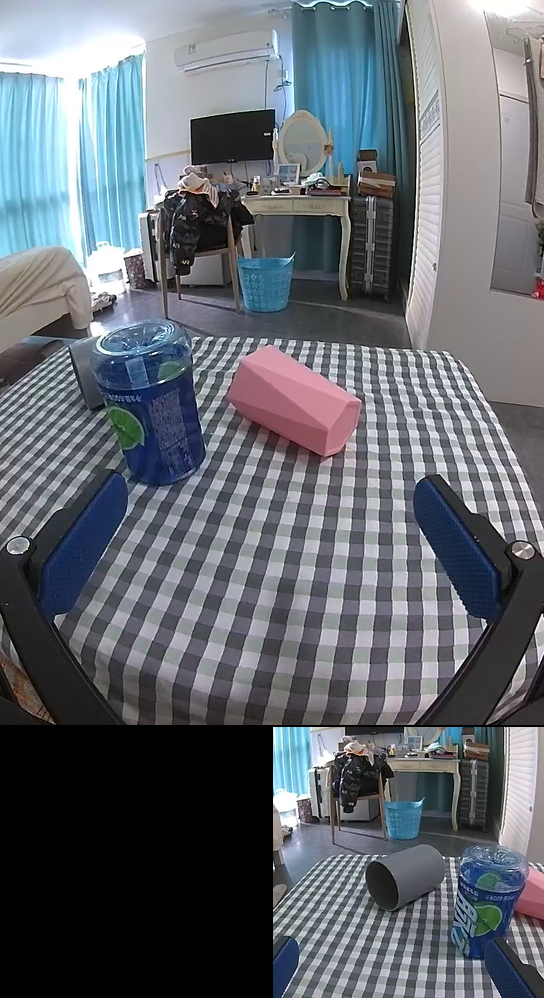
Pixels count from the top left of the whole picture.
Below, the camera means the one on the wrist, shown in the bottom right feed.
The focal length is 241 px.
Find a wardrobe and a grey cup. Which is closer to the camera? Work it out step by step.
Wardrobe: pixel (521, 761), depth ≈ 125.3 cm
Grey cup: pixel (406, 876), depth ≈ 30.2 cm
Depths: 30.2 < 125.3
Closer to the camera: grey cup
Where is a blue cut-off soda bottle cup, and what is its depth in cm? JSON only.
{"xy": [486, 905], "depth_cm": 20.7}
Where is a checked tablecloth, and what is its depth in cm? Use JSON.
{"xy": [392, 980], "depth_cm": 22.0}
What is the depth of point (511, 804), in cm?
158.4
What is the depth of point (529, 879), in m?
0.28
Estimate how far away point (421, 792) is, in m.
2.62
